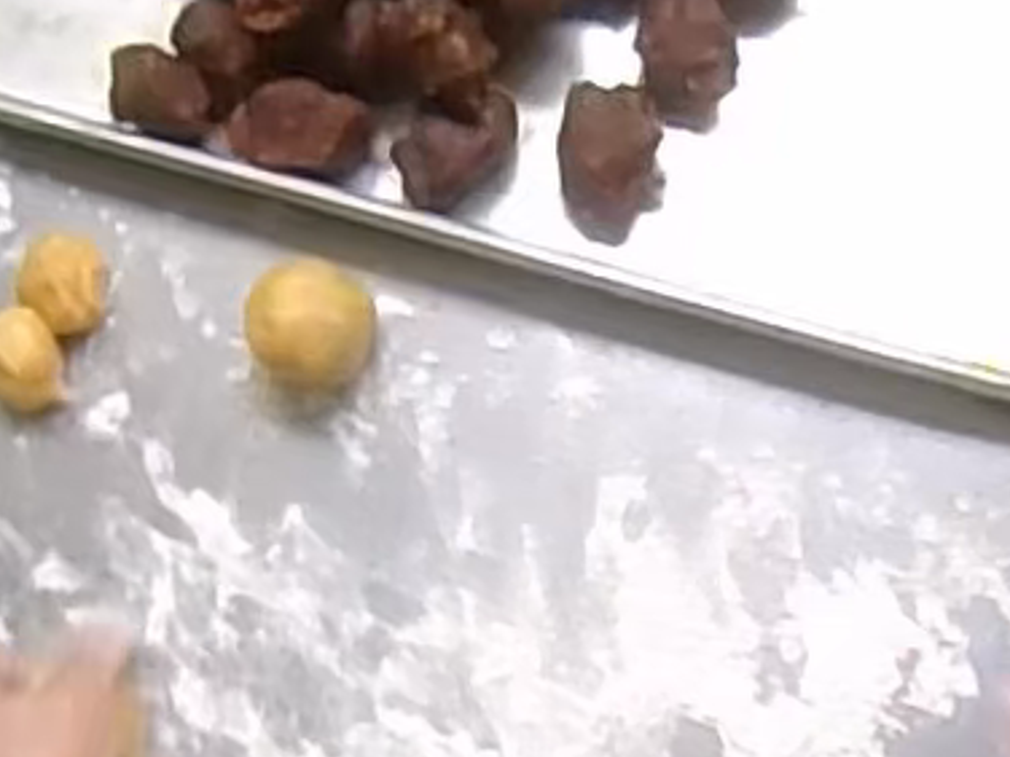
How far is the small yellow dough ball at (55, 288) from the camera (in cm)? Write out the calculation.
Edge pixels: (63, 233), (63, 343)
True size ≈ 4.5 cm
Size in pixels = 343 − 233 = 110 px
Focal length ≈ 1590 px
Depth = focal length × true size ÷ size in pixels = 1590 × 4.5 ÷ 110 = 65.0 cm
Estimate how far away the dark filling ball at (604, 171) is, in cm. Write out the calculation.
Edge pixels: (611, 86), (608, 243)
True size ≈ 6.3 cm
Size in pixels = √((611 − 608)² + (243 − 86)²) = 157 px
Depth = focal length × true size ÷ size in pixels = 1590 × 6.3 ÷ 157 = 63.8 cm
